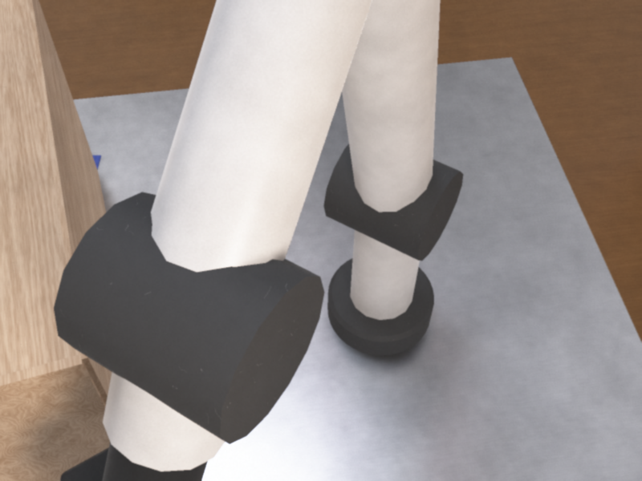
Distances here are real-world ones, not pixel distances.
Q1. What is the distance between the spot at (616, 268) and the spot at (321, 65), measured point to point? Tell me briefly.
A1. roughly 54.8 inches

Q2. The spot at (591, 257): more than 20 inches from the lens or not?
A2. yes

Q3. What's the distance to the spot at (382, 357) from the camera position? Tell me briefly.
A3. Roughly 29.2 inches.

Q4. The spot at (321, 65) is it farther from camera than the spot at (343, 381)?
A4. no

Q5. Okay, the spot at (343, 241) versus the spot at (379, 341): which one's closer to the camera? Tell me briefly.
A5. The closer one is the spot at (379, 341).

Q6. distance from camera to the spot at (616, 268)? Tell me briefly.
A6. 60.9 inches, roughly.

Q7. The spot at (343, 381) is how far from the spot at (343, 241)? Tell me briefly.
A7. Straight line: 6.6 inches.

